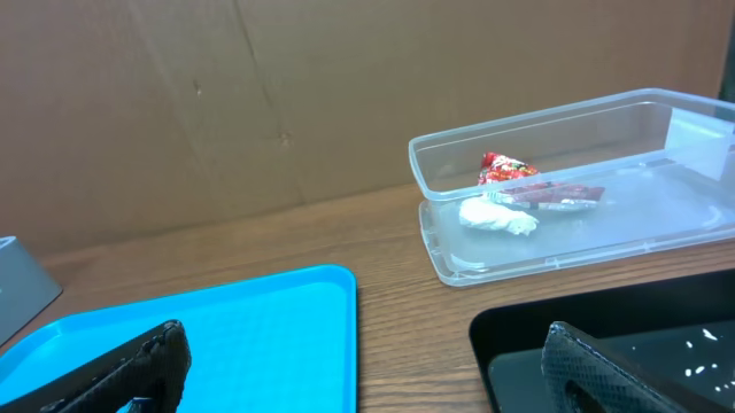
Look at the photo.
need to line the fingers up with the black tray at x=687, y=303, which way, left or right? Right
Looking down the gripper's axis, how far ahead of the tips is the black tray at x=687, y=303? Around 14.8 cm
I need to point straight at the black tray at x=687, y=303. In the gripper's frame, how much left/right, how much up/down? Right by 23.8 cm and down by 10.8 cm
